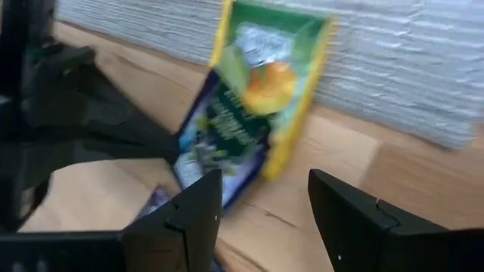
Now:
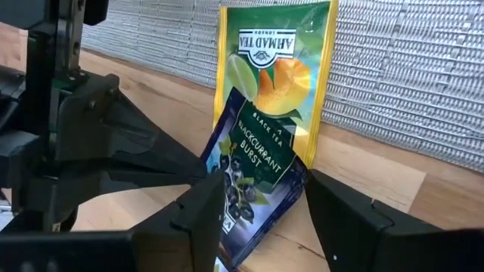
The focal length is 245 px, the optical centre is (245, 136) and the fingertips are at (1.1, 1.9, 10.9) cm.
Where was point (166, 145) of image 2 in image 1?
[141, 120]
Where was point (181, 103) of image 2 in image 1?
[162, 77]
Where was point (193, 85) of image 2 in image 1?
[177, 60]
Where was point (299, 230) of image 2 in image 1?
[268, 198]
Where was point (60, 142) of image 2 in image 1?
[32, 107]
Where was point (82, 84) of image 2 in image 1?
[56, 52]
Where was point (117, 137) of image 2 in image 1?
[92, 107]
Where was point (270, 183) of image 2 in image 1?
[242, 156]
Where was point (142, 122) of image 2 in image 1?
[118, 95]
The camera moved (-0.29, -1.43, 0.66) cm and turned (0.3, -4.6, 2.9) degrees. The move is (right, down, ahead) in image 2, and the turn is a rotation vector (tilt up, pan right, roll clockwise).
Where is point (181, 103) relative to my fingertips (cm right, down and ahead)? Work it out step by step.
Match in image 1: (162, 77)
Lens distortion: small
With the camera's turn undone = (162, 77) rotated by (-0.3, 4.6, -2.9) degrees = (181, 83)
Disparity in y = 83 - 103 = -20 px
Pixels from centre = 83 - 136 = -53 px
Depth = (focal length · move down - pixels from centre · move ahead) / disparity = (245 · (-1.43) - (-53) · 0.66) / (-20) = (-350.35 - (-34.98)) / (-20) = -315.37 / (-20) = 15.8 cm
Right of the camera = (x - centre x) · depth / focal length = (181 - 245) · 15.8 / 245 = -4.1 cm
Down from the camera = (y - centre y) · depth / focal length = (103 - 136) · 15.8 / 245 = -2.1 cm
From the fingertips = (right, down, depth) - fingertips = (-4.1, -2.1, 15.8) - (1.1, 1.9, 10.9) = (-5.2, -4.0, 4.9) cm
Would the fingertips close on that exact spot? no
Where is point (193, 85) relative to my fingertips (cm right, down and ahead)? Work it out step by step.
Match in image 1: (177, 60)
Lens distortion: small
With the camera's turn undone = (177, 60) rotated by (-0.3, 4.6, -2.9) degrees = (194, 66)
Disparity in y = 66 - 85 = -19 px
Pixels from centre = 66 - 136 = -70 px
Depth = (focal length · move down - pixels from centre · move ahead) / disparity = (245 · (-1.43) - (-70) · 0.66) / (-19) = (-350.35 - (-46.2)) / (-19) = -304.15 / (-19) = 16.0 cm
Right of the camera = (x - centre x) · depth / focal length = (193 - 245) · 16.0 / 245 = -3.4 cm
Down from the camera = (y - centre y) · depth / focal length = (85 - 136) · 16.0 / 245 = -3.3 cm
From the fingertips = (right, down, depth) - fingertips = (-3.4, -3.3, 16.0) - (1.1, 1.9, 10.9) = (-4.5, -5.2, 5.1) cm
Would the fingertips close on that exact spot? no
